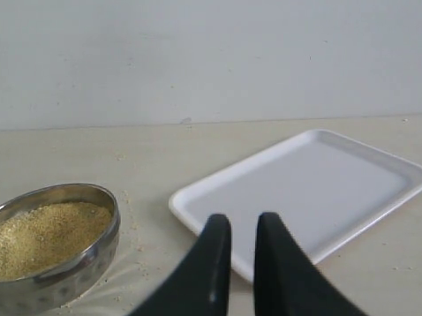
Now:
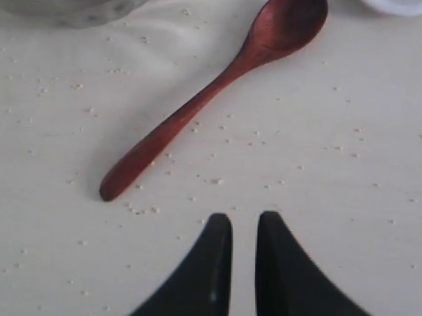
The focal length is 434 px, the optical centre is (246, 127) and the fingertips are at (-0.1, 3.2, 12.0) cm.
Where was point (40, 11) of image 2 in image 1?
[5, 291]
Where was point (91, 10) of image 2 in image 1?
[41, 291]
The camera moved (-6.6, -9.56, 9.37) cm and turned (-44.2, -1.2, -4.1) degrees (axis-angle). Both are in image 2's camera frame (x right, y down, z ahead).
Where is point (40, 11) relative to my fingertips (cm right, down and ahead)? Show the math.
Match in image 1: (5, 291)
Lens distortion: small
Without the rotation = (5, 291) rotated by (44.2, 1.2, 4.1) degrees = (10, -80)
Disparity in y = -80 - 11 = -91 px
Pixels from centre = -80 - 127 = -207 px
Depth = (focal length × move down - pixels from centre × move ahead) / disparity = (434 × (-9.56) - (-207) × 9.37) / (-91) = (-4149.04 - (-1939.59)) / (-91) = -2209.45 / (-91) = 24.3 cm
Right of the camera = (x - centre x) × depth / focal length = (40 - 246) × 24.3 / 434 = -11.5 cm
Down from the camera = (y - centre y) × depth / focal length = (11 - 127) × 24.3 / 434 = -6.5 cm
From the fingertips = (right, down, depth) - fingertips = (-11.5, -6.5, 24.3) - (-0.1, 3.2, 12.0) = (-11.4, -9.7, 12.3) cm
Would the fingertips close on that exact spot? no
